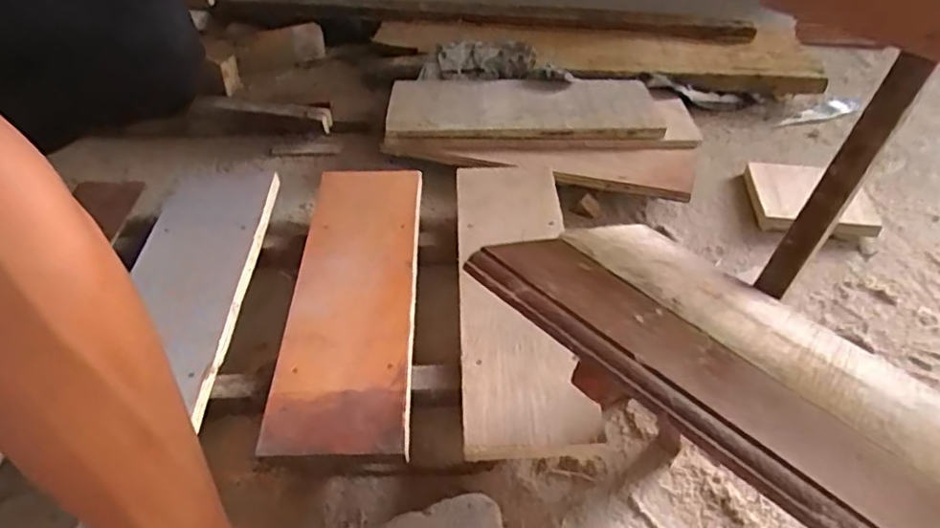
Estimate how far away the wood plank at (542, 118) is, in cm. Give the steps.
Edges: (384, 118), (690, 118)
True span ≈ 40.2 cm
Span in pixels = 690 − 384 = 306 px
Focal length ≈ 610 px
Depth = focal length × true span ÷ span in pixels = 610 × 40.2 ÷ 306 = 80.1 cm
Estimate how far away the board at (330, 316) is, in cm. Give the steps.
Edges: (346, 171), (331, 456)
True span ≈ 27.3 cm
Span in pixels = √((346 − 331)² + (456 − 171)²) = 285 px
Depth = focal length × true span ÷ span in pixels = 610 × 27.3 ÷ 285 = 58.4 cm
